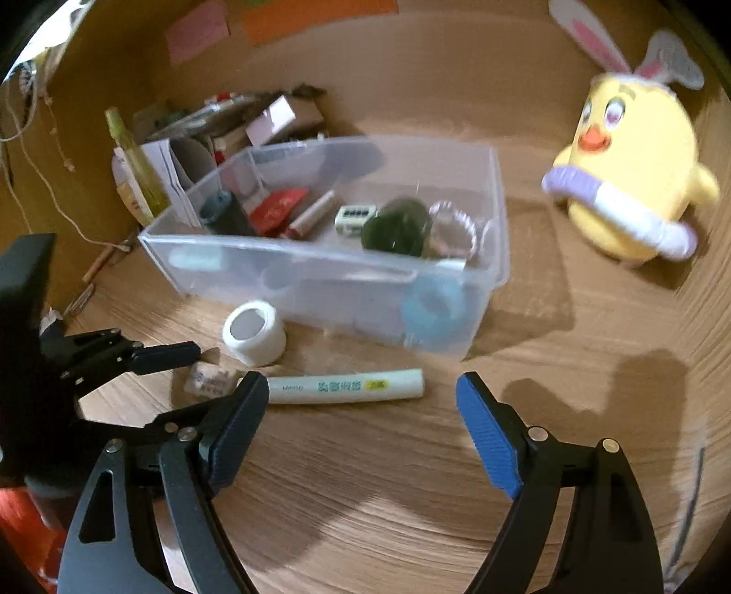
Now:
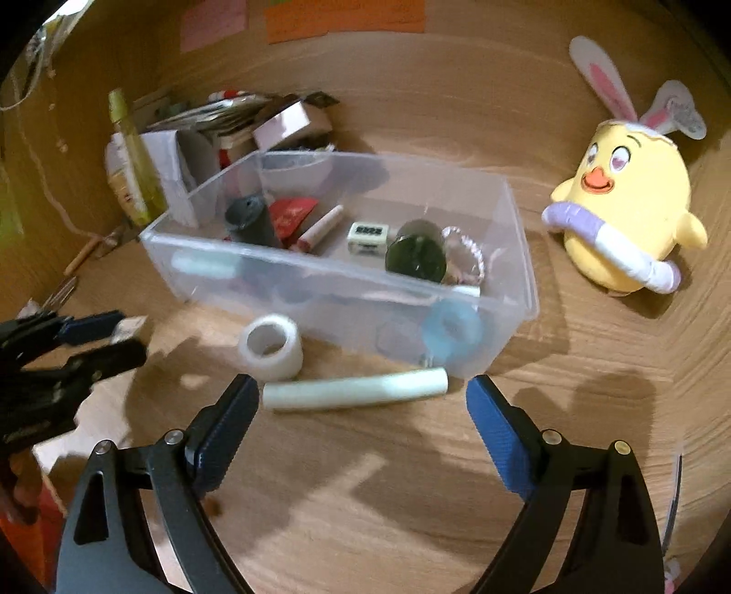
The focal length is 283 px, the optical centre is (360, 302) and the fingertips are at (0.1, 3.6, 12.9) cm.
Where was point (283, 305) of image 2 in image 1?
[268, 292]
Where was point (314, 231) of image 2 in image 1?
[303, 219]
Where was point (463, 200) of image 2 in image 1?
[453, 175]
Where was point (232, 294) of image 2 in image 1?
[225, 285]
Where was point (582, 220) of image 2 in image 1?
[579, 183]
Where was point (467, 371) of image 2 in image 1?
[452, 349]
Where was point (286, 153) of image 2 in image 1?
[276, 147]
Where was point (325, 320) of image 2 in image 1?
[308, 304]
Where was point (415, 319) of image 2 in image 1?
[396, 297]
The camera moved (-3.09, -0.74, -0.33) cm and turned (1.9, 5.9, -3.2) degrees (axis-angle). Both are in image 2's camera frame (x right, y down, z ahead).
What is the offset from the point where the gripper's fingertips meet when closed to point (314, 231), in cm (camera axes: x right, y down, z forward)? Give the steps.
In image 1: (303, 219)
Lens distortion: small
With the camera's turn undone = (303, 219) rotated by (-1.9, -5.9, 3.2) degrees = (277, 223)
Disparity in x = 277 - 314 = -37 px
Pixels from centre = 277 - 360 = -83 px
Depth = (focal length * move right - pixels from centre * move ahead) / disparity = (283 * (-3.09) - (-83) * (-0.33)) / (-37) = (-874.47 - 27.39) / (-37) = -901.86 / (-37) = 24.4 cm
Right of the camera ≈ -4.1 cm
Down from the camera ≈ -6.3 cm
From the fingertips = (right, down, depth) - fingertips = (-4.1, -6.3, 24.4) - (0.1, 3.6, 12.9) = (-4.2, -9.9, 11.5) cm
Would the fingertips close on that exact spot? no
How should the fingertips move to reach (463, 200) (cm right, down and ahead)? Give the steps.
In image 1: (453, 175)
Lens distortion: significant, but it mostly cancels in the depth
With the camera's turn undone = (453, 175) rotated by (-1.9, -5.9, 3.2) degrees = (427, 194)
Disparity in x = 427 - 463 = -36 px
Pixels from centre = 427 - 360 = 67 px
Depth = (focal length * move right - pixels from centre * move ahead) / disparity = (283 * (-3.09) - 67 * (-0.33)) / (-36) = (-874.47 - (-22.11)) / (-36) = -852.36 / (-36) = 23.7 cm
Right of the camera ≈ 9.5 cm
Down from the camera ≈ -9.4 cm
From the fingertips = (right, down, depth) - fingertips = (9.5, -9.4, 23.7) - (0.1, 3.6, 12.9) = (9.4, -13.0, 10.8) cm
Would the fingertips close on that exact spot? no
